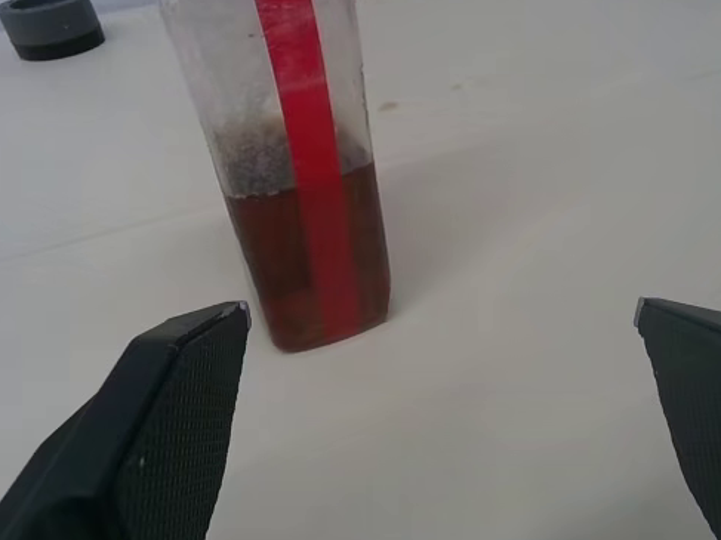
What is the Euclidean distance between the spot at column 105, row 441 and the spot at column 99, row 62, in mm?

446 mm

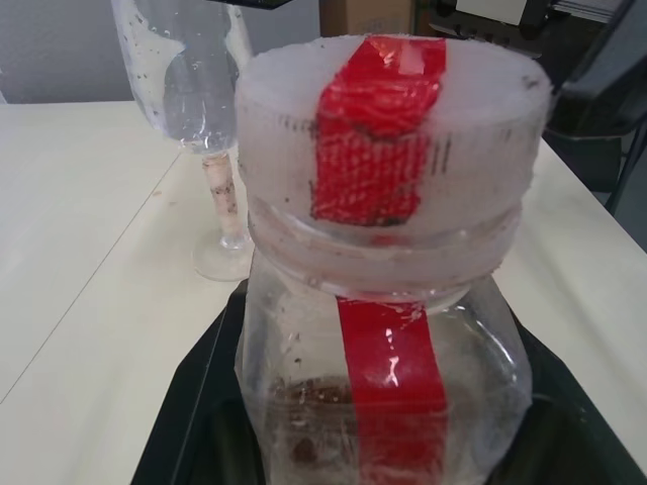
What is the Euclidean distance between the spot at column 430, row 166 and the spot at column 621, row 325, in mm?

240 mm

